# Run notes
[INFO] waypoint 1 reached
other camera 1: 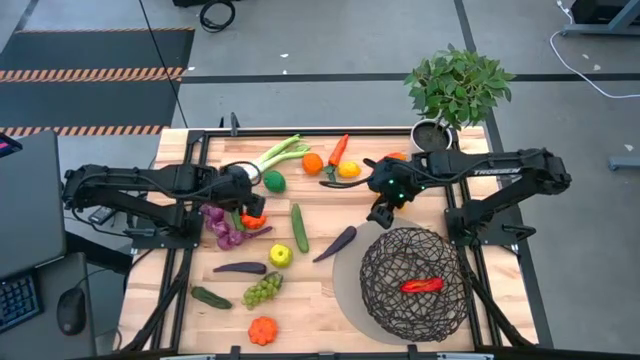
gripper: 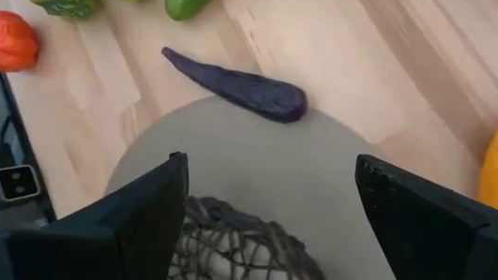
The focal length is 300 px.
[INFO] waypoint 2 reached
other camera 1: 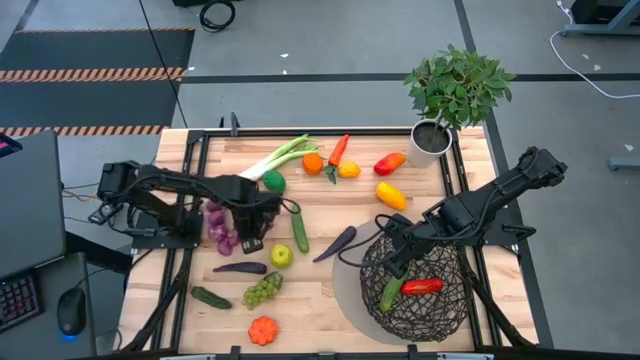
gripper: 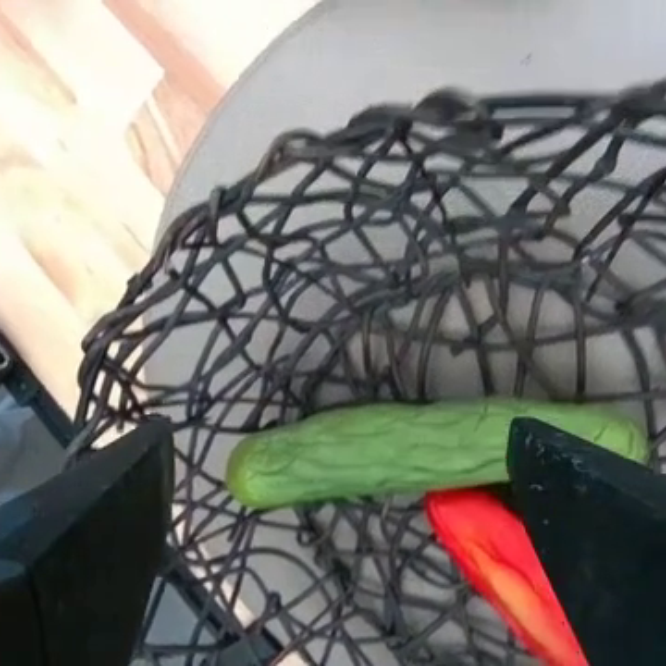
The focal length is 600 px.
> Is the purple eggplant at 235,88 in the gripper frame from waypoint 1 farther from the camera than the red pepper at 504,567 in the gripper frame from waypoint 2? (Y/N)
Y
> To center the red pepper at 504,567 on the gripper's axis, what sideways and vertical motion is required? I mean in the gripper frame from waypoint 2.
0.075 m to the right, 0.116 m down
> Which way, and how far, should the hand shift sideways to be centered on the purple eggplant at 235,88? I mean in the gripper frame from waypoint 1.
0.022 m to the left
